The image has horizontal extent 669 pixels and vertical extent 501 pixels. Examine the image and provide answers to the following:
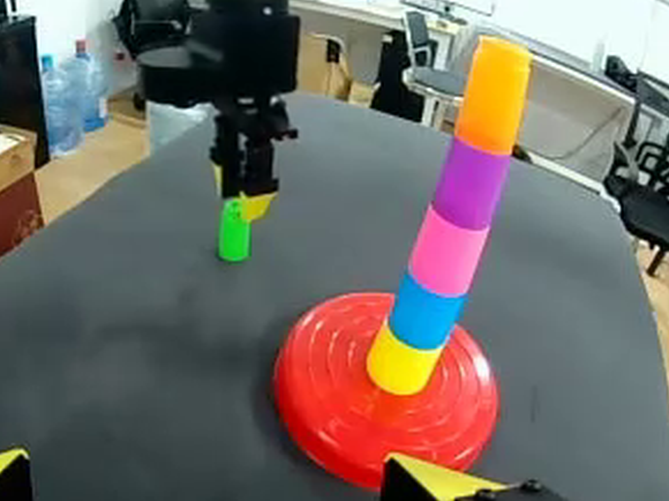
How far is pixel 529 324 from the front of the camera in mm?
470

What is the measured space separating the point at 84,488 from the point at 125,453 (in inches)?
1.48

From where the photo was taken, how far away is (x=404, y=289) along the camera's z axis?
0.311m

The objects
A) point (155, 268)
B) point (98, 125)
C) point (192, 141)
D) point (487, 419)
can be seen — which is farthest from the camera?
point (98, 125)

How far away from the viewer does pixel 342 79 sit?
8.119ft

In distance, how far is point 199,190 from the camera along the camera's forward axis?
21.91 inches

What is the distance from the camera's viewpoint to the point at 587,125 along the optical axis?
2710 millimetres

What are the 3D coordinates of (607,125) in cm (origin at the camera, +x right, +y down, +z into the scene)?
(175.6, -78.5, 265.0)

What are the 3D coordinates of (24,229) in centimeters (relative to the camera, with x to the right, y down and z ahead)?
(-99.8, -8.3, 134.9)

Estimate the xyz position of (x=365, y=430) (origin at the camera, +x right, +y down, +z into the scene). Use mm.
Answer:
(24, 117, 304)

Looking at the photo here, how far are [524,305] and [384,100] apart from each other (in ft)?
7.059

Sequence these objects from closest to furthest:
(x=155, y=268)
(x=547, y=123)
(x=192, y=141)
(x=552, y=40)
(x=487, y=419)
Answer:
1. (x=487, y=419)
2. (x=155, y=268)
3. (x=192, y=141)
4. (x=552, y=40)
5. (x=547, y=123)

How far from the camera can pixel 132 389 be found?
317mm

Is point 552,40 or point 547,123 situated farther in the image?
point 547,123

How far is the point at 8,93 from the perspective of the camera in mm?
1571

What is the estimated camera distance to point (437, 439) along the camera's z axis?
305 millimetres

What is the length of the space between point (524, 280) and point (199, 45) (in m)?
0.421

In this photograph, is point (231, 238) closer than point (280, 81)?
No

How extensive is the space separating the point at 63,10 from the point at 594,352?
2631 millimetres

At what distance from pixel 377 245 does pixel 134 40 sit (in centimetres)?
241.9

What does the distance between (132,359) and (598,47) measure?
304.6cm

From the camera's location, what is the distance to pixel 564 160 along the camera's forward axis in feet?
9.461
